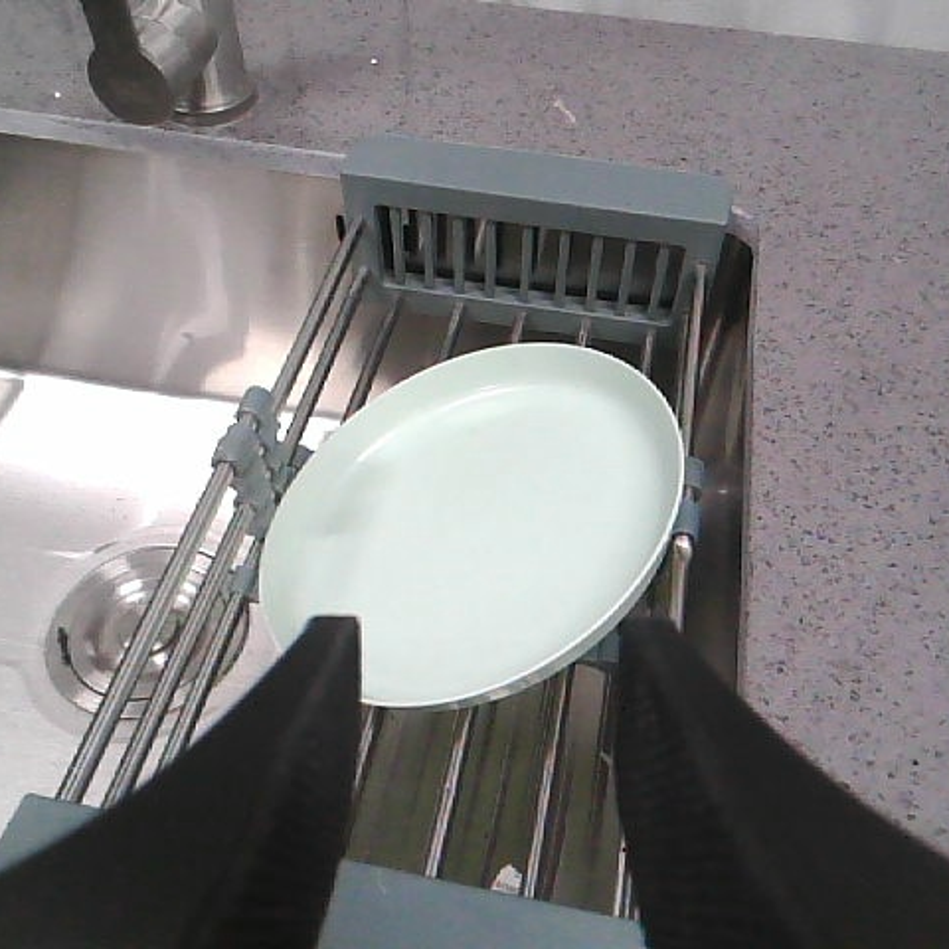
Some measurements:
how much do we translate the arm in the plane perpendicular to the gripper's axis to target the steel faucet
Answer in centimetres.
left 14.1 and up 7.0
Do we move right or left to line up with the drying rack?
left
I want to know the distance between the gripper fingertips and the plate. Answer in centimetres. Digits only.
26.3
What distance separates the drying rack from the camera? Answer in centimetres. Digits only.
47.9
